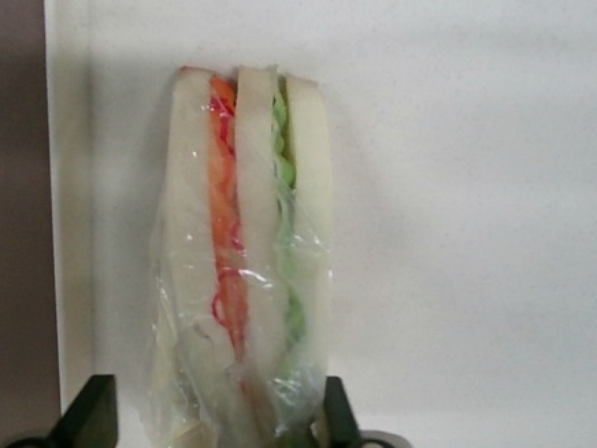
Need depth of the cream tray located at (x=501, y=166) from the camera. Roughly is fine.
8 inches
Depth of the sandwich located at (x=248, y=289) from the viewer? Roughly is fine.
5 inches
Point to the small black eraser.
This image doesn't seem to have a small black eraser in it.
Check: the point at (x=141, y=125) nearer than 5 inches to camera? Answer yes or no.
no
